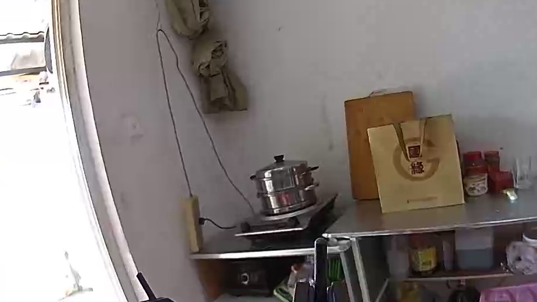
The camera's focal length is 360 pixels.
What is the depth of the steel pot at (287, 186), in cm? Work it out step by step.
Real size: about 23.4 cm
Edge pixels: (257, 192), (311, 174)
Size in pixels = sqrt((311 - 257)^2 + (192 - 174)^2) = 57 px
Distance = focal length * real size / size in pixels = 360 * 23.4 / 57 = 147.8 cm
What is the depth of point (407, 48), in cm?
140.3
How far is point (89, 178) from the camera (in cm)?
120.2
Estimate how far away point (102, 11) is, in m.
1.145
